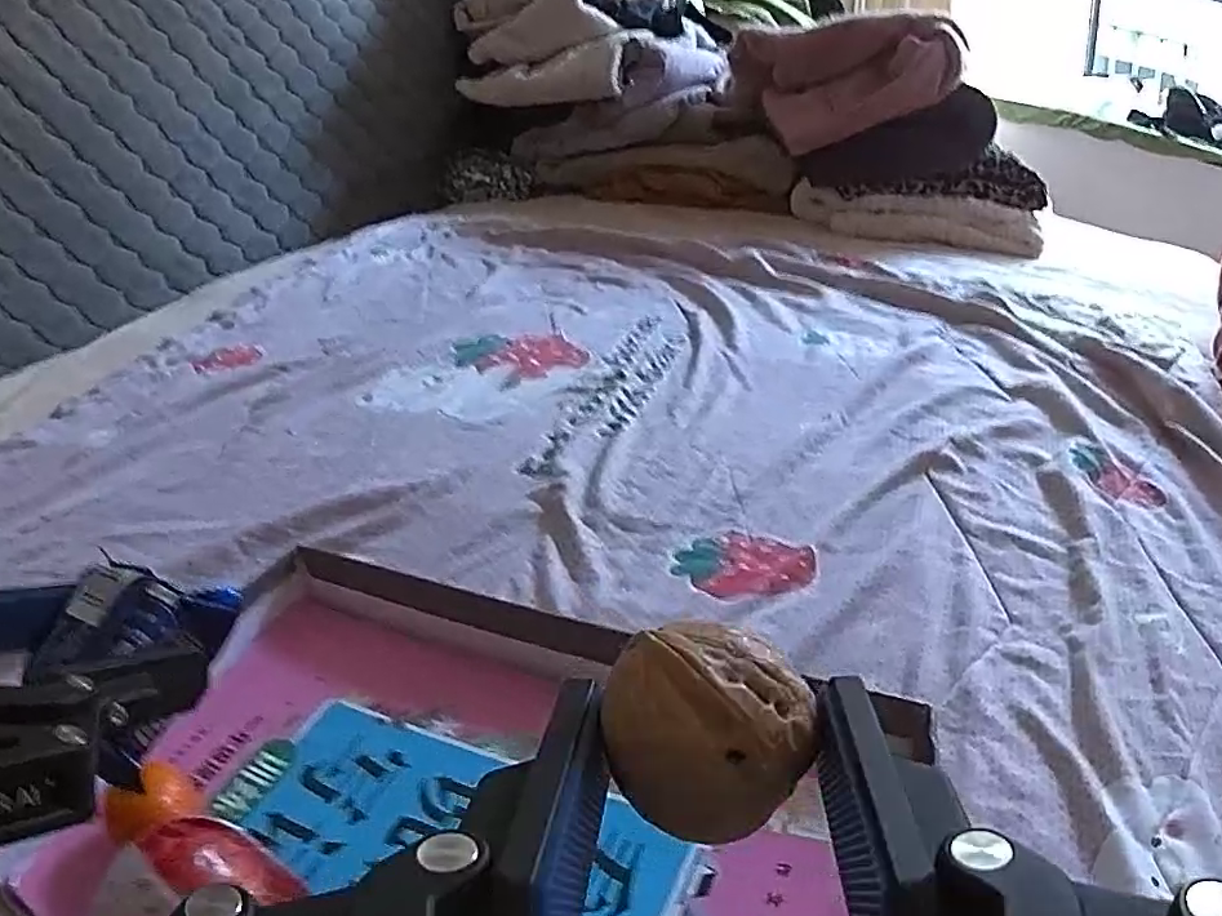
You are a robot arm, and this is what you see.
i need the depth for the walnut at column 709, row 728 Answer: It's roughly 4.0 in from the lens.
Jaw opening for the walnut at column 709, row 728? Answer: It measures about 1.2 in.
